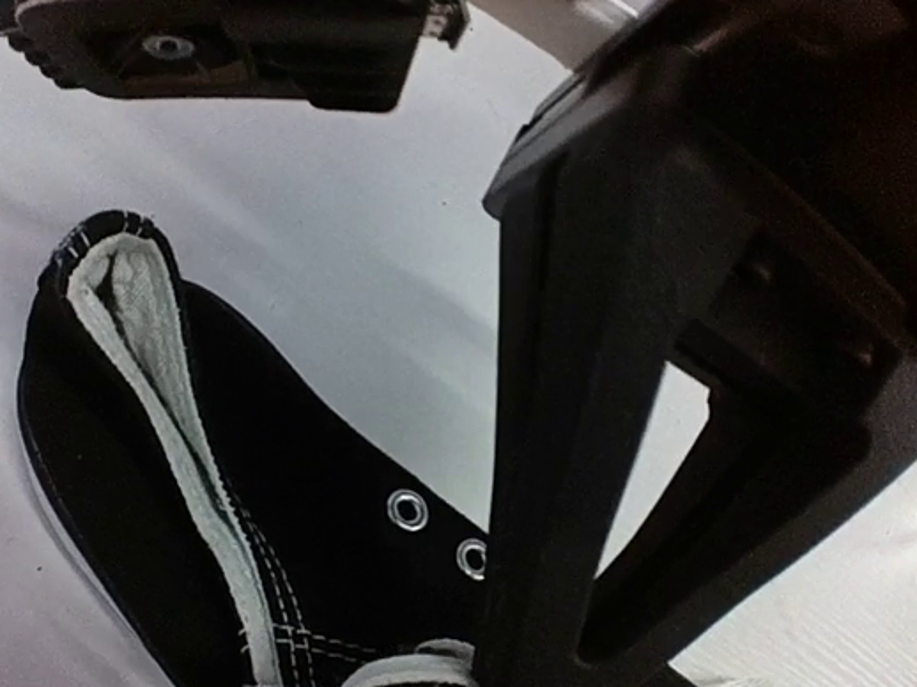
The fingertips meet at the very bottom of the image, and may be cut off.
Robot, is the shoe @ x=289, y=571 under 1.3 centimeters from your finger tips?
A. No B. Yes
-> A
